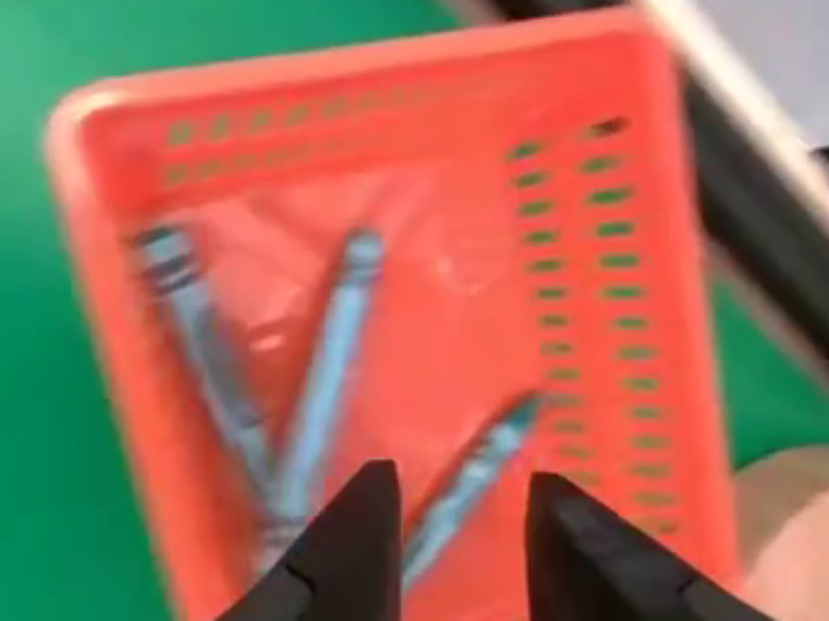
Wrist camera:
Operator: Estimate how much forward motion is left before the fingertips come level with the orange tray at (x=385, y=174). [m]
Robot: 0.101 m.
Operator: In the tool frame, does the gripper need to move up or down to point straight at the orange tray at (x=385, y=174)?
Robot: Up.
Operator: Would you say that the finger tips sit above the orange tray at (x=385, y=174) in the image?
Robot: No.
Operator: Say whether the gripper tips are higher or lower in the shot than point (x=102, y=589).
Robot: Higher.
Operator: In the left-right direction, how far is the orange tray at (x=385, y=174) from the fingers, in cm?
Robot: Left 1.3 cm.
